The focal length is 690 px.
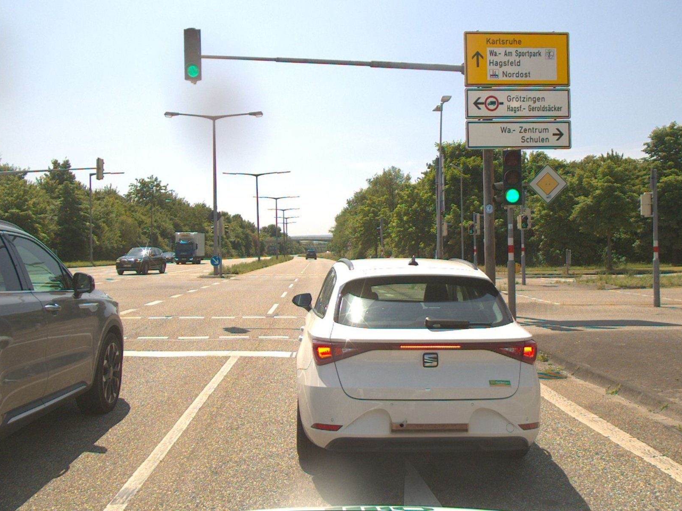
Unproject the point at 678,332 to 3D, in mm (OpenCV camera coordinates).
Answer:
(5655, 1231, 11515)

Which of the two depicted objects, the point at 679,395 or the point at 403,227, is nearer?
the point at 679,395

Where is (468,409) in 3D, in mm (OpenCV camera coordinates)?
(784, 903, 4237)

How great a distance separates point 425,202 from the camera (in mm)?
65042

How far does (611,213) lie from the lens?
4591 centimetres

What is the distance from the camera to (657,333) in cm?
1147

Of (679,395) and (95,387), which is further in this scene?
(679,395)

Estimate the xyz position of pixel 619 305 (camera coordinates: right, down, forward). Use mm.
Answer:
(7375, 1267, 18215)

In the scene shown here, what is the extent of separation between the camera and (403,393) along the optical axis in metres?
4.18

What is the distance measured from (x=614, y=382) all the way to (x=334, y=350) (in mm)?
4543

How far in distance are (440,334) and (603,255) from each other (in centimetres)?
5703

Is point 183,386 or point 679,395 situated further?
point 183,386

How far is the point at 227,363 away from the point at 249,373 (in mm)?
823

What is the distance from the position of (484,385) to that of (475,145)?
1285 cm

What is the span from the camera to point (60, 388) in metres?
5.34

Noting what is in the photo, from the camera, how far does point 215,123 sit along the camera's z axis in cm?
3991

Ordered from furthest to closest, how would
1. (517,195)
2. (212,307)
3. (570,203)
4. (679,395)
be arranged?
(570,203) > (212,307) > (517,195) > (679,395)

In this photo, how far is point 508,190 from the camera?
47.2 ft

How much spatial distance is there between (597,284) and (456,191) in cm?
3432

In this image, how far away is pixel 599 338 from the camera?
1076 cm

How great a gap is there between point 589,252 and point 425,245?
14.6 metres

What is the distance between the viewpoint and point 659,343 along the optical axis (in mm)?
10205

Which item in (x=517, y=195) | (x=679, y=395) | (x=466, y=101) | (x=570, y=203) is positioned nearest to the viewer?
(x=679, y=395)
